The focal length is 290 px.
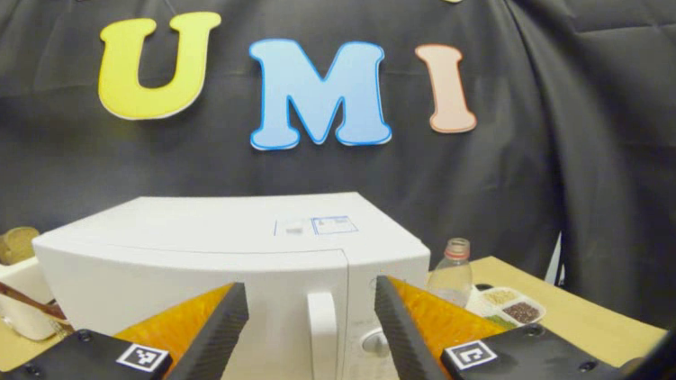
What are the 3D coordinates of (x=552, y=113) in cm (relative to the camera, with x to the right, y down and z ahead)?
(72.6, -25.1, 73.1)

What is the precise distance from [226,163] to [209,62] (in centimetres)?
29.9

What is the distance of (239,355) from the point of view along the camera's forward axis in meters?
0.234

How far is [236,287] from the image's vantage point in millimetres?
148

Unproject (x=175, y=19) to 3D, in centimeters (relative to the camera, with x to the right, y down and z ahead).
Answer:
(-43.3, -51.3, 55.2)

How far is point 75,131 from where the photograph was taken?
20.13 inches

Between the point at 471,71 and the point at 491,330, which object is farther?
the point at 471,71

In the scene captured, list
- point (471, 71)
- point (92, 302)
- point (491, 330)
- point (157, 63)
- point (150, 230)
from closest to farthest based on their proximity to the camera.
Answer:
point (491, 330), point (92, 302), point (150, 230), point (157, 63), point (471, 71)

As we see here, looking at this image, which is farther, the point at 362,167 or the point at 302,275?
the point at 362,167

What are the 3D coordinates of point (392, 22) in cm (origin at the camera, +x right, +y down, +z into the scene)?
(17.6, -55.5, 71.2)

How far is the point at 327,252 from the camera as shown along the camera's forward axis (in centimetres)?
25.2

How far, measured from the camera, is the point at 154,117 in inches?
22.89

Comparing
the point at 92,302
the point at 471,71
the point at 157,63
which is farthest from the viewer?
the point at 471,71

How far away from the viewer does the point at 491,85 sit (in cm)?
79.4

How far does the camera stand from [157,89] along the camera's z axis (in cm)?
57.5

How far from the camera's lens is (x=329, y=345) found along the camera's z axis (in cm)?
22.3

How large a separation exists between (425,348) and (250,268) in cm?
16.6

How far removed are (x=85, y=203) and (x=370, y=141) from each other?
79.6 cm

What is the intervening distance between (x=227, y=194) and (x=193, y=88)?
0.312 meters

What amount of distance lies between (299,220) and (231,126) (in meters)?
0.418

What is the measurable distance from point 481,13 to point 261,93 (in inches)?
35.94

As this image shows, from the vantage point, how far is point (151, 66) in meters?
0.568

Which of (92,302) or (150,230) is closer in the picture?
(92,302)
